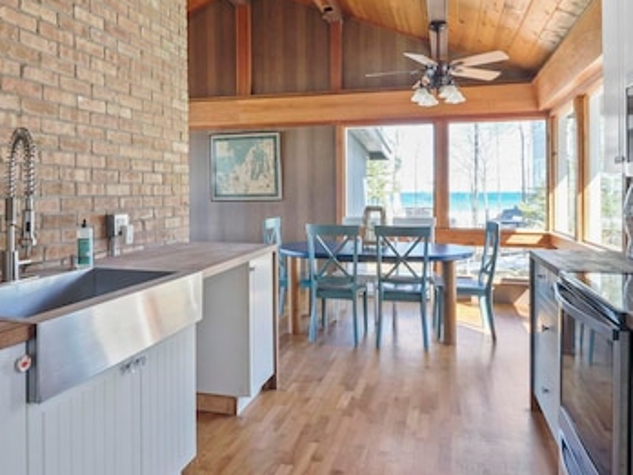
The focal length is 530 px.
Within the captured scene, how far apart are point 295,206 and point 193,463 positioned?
3952mm

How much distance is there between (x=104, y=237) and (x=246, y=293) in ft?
2.46

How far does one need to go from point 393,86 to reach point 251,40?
1742 millimetres

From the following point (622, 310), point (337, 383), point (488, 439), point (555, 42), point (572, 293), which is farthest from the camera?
point (555, 42)

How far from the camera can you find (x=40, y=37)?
202 cm

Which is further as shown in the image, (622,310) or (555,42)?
(555,42)

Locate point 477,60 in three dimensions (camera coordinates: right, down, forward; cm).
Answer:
(124, -138, 405)

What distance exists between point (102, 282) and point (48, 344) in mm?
872

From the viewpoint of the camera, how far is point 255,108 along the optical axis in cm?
592

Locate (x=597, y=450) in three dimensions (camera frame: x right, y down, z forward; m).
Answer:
(0.82, 0.62, 1.59)

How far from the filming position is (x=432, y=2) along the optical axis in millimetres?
3956

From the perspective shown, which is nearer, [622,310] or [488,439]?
[622,310]

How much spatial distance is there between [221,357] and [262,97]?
151 inches

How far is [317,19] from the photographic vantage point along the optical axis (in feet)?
19.1

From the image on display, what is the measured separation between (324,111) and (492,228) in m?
2.41

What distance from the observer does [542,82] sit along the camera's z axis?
4.85 metres

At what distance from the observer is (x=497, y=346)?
13.3 ft

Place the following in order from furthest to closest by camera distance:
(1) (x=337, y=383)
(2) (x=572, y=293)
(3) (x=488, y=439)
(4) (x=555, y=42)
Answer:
1. (4) (x=555, y=42)
2. (1) (x=337, y=383)
3. (3) (x=488, y=439)
4. (2) (x=572, y=293)

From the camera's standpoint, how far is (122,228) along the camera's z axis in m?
2.57

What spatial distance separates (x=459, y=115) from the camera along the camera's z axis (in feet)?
17.9

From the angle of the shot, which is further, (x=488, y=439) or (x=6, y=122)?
(x=488, y=439)

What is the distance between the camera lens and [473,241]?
5.51 meters

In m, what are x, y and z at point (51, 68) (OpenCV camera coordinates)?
(-1.07, -0.69, 2.09)
